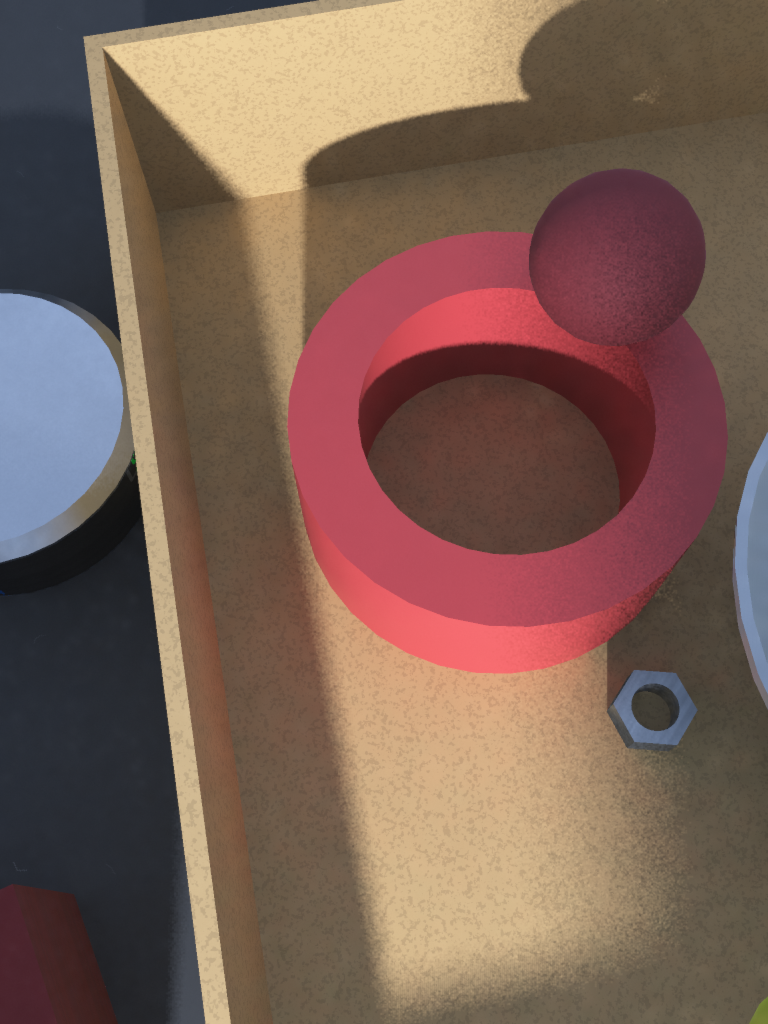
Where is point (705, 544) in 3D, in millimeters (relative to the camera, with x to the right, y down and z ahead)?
(93, 9, 319)

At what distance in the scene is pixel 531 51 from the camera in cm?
32.8

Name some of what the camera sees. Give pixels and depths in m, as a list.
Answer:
- ball [617, 257]: 0.253 m

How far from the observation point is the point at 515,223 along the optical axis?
36.0 centimetres

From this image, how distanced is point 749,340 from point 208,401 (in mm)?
169

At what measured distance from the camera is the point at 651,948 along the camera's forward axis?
10.99 inches

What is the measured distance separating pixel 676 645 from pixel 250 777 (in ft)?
0.404

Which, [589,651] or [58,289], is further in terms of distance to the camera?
[58,289]

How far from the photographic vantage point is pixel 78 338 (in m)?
0.309

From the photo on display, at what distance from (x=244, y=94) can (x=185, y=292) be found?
6.4cm

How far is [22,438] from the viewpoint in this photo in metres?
0.298

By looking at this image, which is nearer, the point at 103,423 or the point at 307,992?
the point at 307,992

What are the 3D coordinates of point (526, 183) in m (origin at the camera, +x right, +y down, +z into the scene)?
(0.047, -0.109, 0.366)

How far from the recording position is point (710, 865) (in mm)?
286

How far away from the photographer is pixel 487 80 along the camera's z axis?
1.103ft

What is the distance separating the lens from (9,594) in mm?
312

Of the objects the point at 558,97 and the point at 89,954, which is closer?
the point at 89,954

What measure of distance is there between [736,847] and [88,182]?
289 mm
